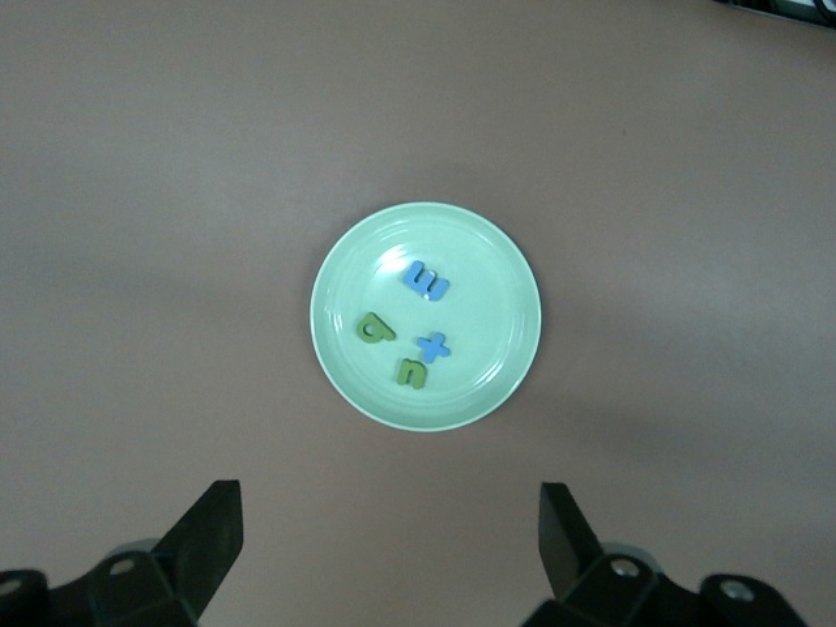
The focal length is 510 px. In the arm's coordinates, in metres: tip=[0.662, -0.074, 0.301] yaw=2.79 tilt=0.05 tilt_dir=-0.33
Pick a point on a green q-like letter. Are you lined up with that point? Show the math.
Green q-like letter: at (376, 328)
Where the gripper would land: (428, 358)
Gap right in the picture ≈ -0.046 m
Gap up in the picture ≈ 0.028 m
Picture right, in the arm's axes = (cos(yaw), sin(yaw)) = (cos(2.79), sin(2.79)) = (-0.939, 0.344)
Picture up, in the arm's axes = (-sin(yaw), cos(yaw)) = (-0.344, -0.939)
Move = gap right × picture right + gap up × picture up = -0.046 × (-0.939, 0.344) + 0.028 × (-0.344, -0.939) = (0.034, -0.042) m
Goal = tip + move = (0.662, -0.074) + (0.034, -0.042) = (0.696, -0.116) m
Length of the move = √(0.034² + (-0.042)²) = 0.054 m
Lined up (within 0.02 m)? 0.054 ≥ 0.02, so no
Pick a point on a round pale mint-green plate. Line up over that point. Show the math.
Round pale mint-green plate: at (346, 263)
Where the gripper would land: (428, 358)
Gap right in the picture ≈ -0.070 m
Gap up in the picture ≈ 0.087 m
Picture right, in the arm's axes = (cos(yaw), sin(yaw)) = (cos(2.79), sin(2.79)) = (-0.939, 0.344)
Picture up, in the arm's axes = (-sin(yaw), cos(yaw)) = (-0.344, -0.939)
Move = gap right × picture right + gap up × picture up = -0.070 × (-0.939, 0.344) + 0.087 × (-0.344, -0.939) = (0.036, -0.106) m
Goal = tip + move = (0.662, -0.074) + (0.036, -0.106) = (0.698, -0.180) m
Length of the move = √(0.036² + (-0.106)²) = 0.112 m
Lined up before the move (within 0.02 m)? 0.112 ≥ 0.02, so no
